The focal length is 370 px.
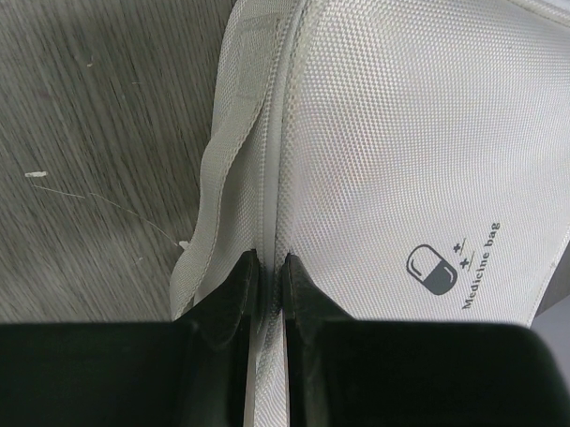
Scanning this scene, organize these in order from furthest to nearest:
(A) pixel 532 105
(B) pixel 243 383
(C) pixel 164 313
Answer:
(C) pixel 164 313 > (A) pixel 532 105 > (B) pixel 243 383

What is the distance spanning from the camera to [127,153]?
177 millimetres

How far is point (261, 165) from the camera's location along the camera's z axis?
12.1cm

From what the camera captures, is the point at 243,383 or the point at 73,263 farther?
the point at 73,263

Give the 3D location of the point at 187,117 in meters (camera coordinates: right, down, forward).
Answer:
(-0.049, -0.048, 0.184)

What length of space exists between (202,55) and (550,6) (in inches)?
5.86

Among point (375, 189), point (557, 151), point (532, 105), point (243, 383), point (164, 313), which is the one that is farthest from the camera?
point (164, 313)

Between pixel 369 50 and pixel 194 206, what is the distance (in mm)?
124

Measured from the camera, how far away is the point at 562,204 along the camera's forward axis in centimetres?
21.4

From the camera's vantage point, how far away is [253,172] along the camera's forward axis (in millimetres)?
124

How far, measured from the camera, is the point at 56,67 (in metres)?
0.152

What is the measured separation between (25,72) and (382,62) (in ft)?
0.464

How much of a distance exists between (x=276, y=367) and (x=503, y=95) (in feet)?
0.491

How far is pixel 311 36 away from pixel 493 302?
192mm

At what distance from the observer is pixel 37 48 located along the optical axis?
5.76 inches

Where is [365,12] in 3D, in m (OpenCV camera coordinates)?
(0.025, -0.064, 0.117)

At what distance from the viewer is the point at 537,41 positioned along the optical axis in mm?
155

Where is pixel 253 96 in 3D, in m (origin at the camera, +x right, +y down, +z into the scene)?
(-0.010, -0.038, 0.120)

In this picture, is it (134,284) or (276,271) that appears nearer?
(276,271)

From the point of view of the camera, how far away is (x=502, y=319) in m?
0.232

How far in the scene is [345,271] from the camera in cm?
15.8

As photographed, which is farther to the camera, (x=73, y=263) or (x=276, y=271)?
(x=73, y=263)

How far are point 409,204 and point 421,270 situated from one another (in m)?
0.039
